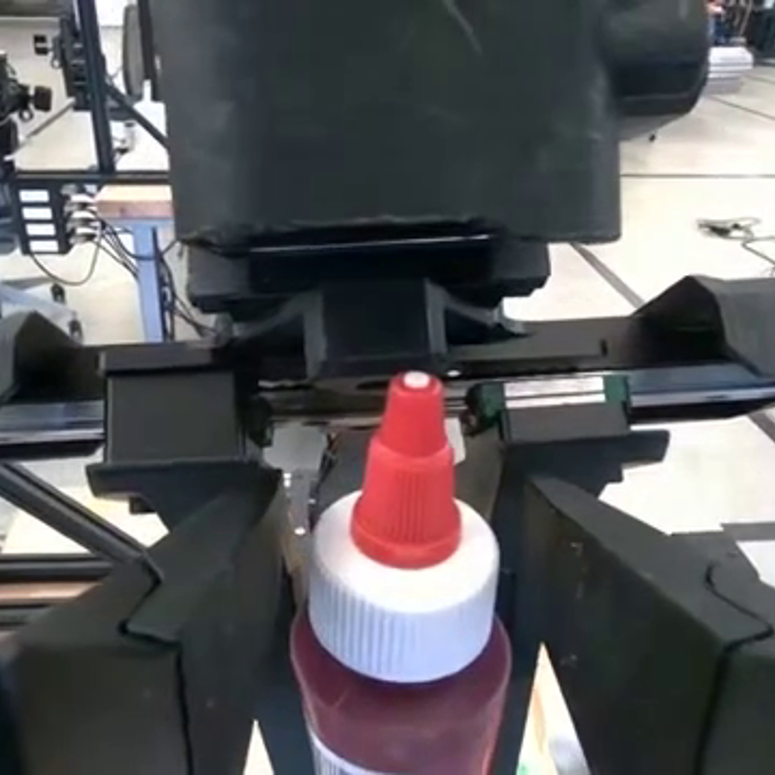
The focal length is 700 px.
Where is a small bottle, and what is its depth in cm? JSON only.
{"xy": [399, 638], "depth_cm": 9.0}
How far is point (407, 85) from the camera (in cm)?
6.9
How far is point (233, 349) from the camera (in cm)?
12.2
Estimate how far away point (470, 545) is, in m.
0.094
